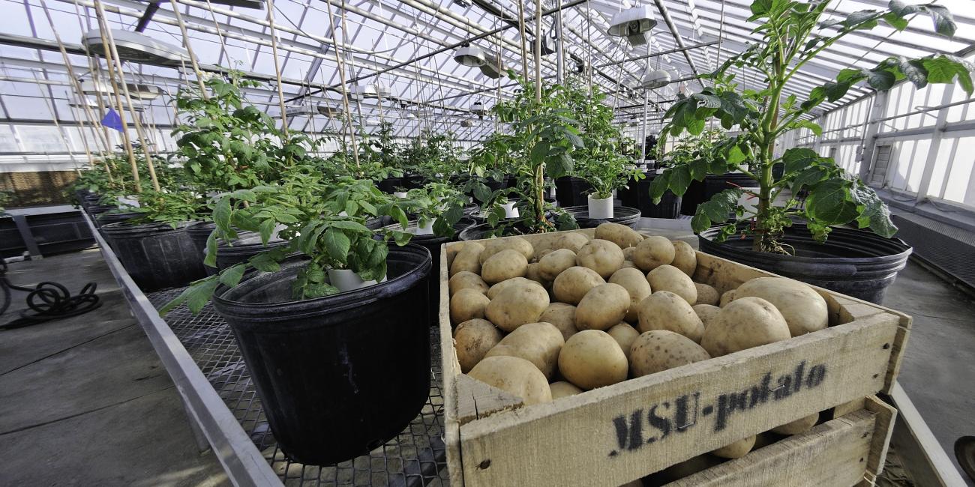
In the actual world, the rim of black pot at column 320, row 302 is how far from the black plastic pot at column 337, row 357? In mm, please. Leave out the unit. 87
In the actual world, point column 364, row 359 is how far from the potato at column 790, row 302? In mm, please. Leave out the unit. 506
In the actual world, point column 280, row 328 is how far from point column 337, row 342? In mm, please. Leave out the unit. 71
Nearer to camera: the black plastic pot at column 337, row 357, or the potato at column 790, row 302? potato
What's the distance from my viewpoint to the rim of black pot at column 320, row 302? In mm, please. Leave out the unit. 520
